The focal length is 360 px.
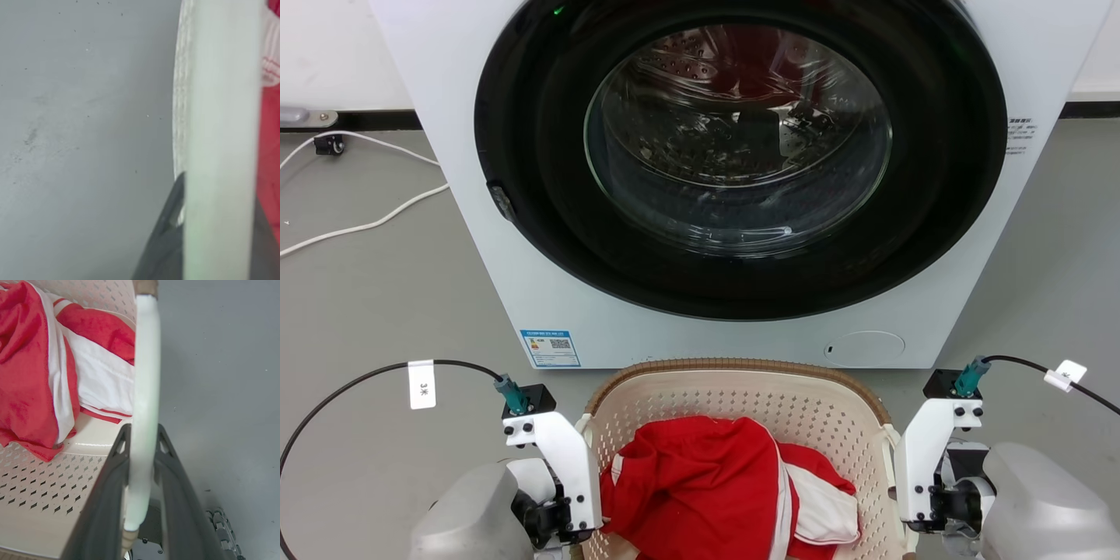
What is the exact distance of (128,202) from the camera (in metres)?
0.456

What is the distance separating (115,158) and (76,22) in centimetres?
15.7

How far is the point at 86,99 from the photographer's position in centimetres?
43.6

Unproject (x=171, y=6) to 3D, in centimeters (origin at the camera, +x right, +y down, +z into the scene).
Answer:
(3.6, -15.2, 42.2)

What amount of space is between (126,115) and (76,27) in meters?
0.109

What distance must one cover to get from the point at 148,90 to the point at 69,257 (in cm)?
22.3

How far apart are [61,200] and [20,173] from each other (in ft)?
0.176

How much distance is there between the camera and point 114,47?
1.409 feet

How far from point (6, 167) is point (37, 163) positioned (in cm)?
3.2

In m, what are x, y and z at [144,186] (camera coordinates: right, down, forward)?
(0.006, 0.058, 0.455)

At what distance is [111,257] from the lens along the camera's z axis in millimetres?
463

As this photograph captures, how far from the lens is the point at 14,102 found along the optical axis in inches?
17.18

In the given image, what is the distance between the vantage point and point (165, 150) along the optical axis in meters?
0.444

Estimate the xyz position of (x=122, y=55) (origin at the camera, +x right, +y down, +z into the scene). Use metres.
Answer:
(-0.018, -0.096, 0.430)

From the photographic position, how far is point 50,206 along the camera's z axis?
0.452 metres

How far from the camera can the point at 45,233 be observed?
0.456 meters

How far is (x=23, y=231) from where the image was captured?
0.456 metres
